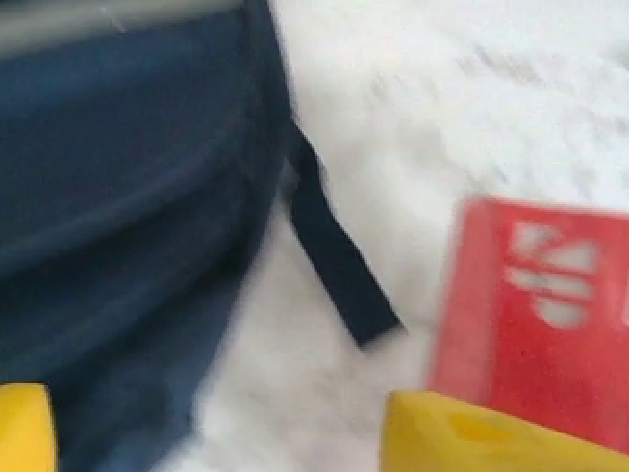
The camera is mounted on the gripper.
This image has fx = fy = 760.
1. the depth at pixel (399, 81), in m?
0.432 metres.
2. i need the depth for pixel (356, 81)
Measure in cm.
41.5 centimetres.
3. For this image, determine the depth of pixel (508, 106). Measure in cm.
47.8 centimetres.
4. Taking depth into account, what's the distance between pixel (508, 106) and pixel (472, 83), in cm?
3.0 centimetres.
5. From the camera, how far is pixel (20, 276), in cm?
19.9 centimetres.
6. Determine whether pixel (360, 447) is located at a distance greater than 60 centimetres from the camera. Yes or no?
No.
